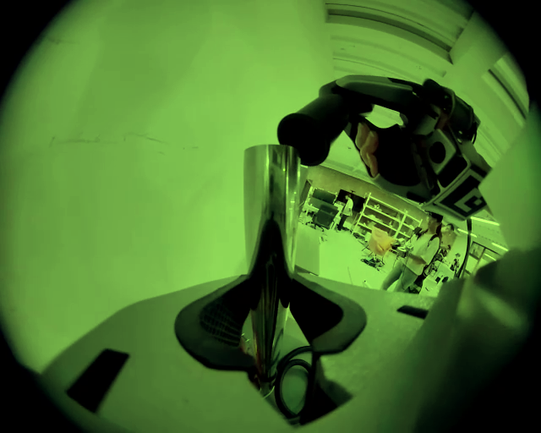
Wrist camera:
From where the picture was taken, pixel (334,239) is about 4.50 meters away.
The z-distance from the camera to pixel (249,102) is 0.35 meters.
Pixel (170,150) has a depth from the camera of 0.22 meters.
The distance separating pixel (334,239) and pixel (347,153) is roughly 3.19 meters.
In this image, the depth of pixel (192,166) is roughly 0.29 meters.
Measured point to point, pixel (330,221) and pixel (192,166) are 3.56 meters apart.
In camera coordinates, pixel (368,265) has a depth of 3.78 meters.
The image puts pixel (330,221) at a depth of 3.31 meters.
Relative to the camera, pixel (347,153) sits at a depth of 3.84 meters.
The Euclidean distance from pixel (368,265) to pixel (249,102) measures 5.47 meters.
